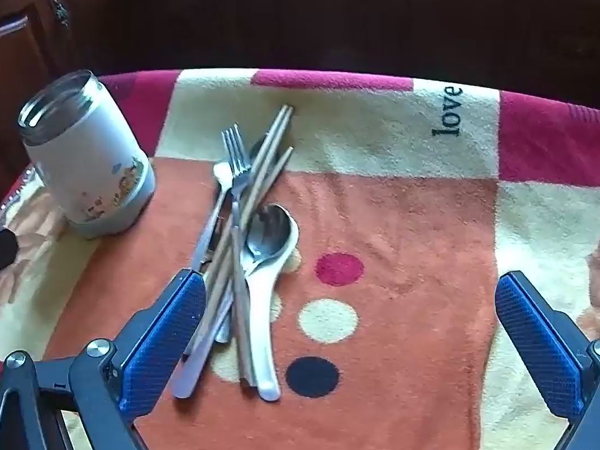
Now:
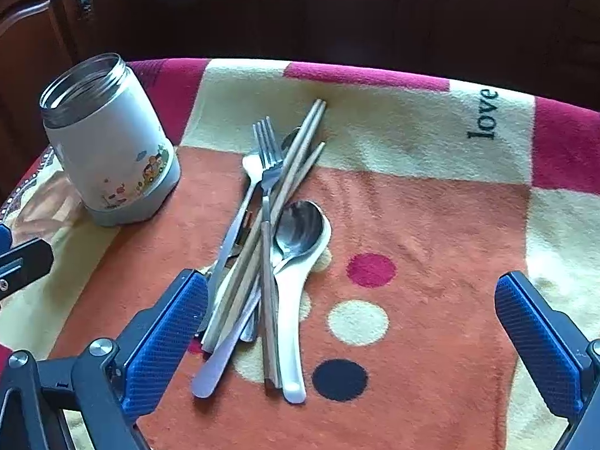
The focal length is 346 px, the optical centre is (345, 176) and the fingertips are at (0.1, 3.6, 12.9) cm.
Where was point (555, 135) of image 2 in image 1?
[521, 128]
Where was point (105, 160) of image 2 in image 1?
[83, 174]
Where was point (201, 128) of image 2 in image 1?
[174, 139]
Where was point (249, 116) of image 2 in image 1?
[218, 125]
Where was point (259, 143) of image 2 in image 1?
[229, 151]
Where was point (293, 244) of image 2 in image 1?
[263, 247]
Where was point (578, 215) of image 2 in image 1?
[548, 206]
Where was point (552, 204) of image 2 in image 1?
[520, 196]
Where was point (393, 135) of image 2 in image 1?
[358, 137]
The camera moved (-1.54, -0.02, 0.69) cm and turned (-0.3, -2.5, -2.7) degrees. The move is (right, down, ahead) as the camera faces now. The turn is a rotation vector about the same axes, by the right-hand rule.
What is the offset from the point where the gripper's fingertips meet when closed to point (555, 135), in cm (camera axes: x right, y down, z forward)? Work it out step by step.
In image 1: (521, 128)
Lens distortion: too large to triangulate
Depth by eye ≈ 28.0 cm
Right of the camera ≈ 19.6 cm
Down from the camera ≈ -3.9 cm
Offset = (right, down, depth) - fingertips = (19.6, -3.9, 28.0) - (0.1, 3.6, 12.9) = (19.5, -7.5, 15.1) cm
Between the fingers? no
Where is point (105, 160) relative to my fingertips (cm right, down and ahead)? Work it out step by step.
In image 1: (83, 174)
Lens distortion: too large to triangulate
Depth by eye ≈ 22.0 cm
Right of the camera ≈ -18.5 cm
Down from the camera ≈ -1.3 cm
Offset = (right, down, depth) - fingertips = (-18.5, -1.3, 22.0) - (0.1, 3.6, 12.9) = (-18.6, -4.9, 9.1) cm
Between the fingers? no
